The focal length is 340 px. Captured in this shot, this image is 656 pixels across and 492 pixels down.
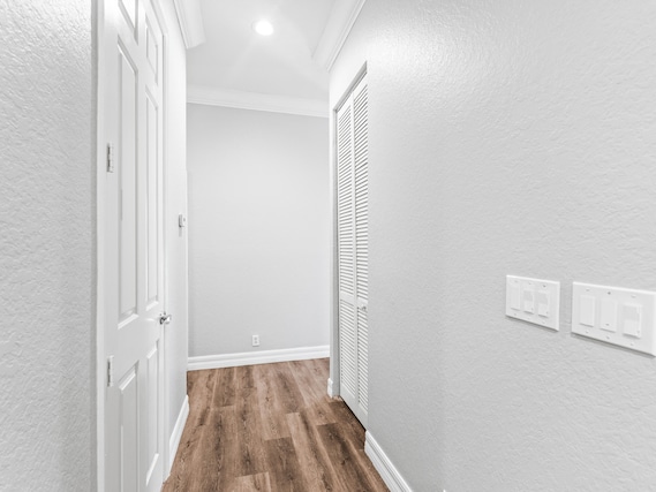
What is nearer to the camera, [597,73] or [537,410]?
[597,73]

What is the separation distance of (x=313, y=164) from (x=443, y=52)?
8.50ft

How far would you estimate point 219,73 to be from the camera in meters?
3.14

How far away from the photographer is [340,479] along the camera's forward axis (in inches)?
70.9

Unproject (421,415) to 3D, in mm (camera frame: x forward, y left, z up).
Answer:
(1430, -391, -707)

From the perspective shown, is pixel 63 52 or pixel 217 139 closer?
pixel 63 52

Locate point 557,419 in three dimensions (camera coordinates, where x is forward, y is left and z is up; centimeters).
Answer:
(80, -54, -41)

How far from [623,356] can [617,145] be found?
0.41m

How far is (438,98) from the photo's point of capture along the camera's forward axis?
4.20 ft

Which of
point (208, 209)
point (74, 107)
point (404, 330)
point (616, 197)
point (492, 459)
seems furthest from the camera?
point (208, 209)

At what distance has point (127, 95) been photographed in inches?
49.0

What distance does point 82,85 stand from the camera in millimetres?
857

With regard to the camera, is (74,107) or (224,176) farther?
(224,176)

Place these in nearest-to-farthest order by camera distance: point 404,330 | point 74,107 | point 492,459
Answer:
point 74,107
point 492,459
point 404,330

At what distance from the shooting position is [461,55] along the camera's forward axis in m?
1.15

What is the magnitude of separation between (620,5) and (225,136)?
3336mm

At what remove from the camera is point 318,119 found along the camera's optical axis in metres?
3.79

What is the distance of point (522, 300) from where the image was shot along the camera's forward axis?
2.92ft

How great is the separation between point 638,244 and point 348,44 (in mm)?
2201

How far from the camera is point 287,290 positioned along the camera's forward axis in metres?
3.70

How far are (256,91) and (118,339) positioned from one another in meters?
3.02

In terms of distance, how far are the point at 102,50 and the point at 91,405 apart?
0.95 m

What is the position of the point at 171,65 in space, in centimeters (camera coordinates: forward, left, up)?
(203, 91, 106)
